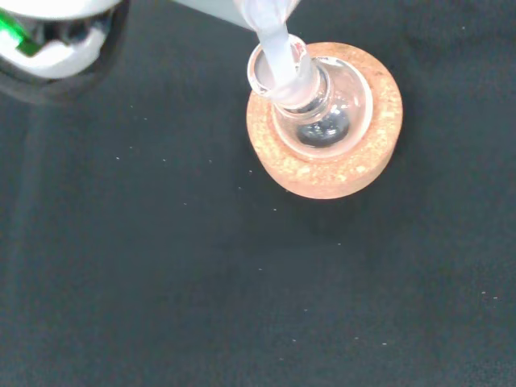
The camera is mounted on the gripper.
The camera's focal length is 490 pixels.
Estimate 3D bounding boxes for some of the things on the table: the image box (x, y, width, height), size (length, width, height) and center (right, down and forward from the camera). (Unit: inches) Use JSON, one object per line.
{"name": "round cork ring", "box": [247, 43, 156, 156], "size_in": [3.1, 2.8, 1.2], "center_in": [1.5, -1.3, 10.2]}

